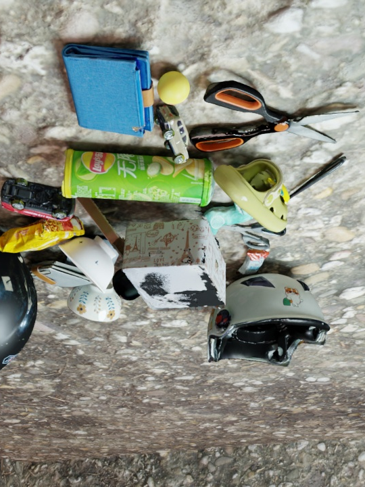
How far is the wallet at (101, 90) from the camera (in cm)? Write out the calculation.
Edges: (106, 47), (107, 131)
Physical size across the view ~ 10.6 cm
Size in the image = sqrt((107 - 106)**2 + (131 - 47)**2) = 84 px
Focal length ~ 620 px
Distance from the camera = focal length * physical size / size in the image = 620 * 10.6 / 84 = 78.2 cm
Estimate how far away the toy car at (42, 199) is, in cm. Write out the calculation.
Edges: (0, 191), (74, 209)
Physical size across the view ~ 12.2 cm
Size in the image = sqrt((74 - 0)**2 + (209 - 191)**2) = 76 px
Distance from the camera = focal length * physical size / size in the image = 620 * 12.2 / 76 = 99.5 cm
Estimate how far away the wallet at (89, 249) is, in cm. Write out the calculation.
Edges: (62, 252), (119, 253)
Physical size across the view ~ 10.8 cm
Size in the image = sqrt((119 - 62)**2 + (253 - 252)**2) = 57 px
Distance from the camera = focal length * physical size / size in the image = 620 * 10.8 / 57 = 117.5 cm
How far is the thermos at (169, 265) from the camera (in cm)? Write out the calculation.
Edges: (114, 276), (225, 276)
Physical size across the view ~ 20.9 cm
Size in the image = 225 - 114 = 111 px
Distance from the camera = focal length * physical size / size in the image = 620 * 20.9 / 111 = 116.7 cm
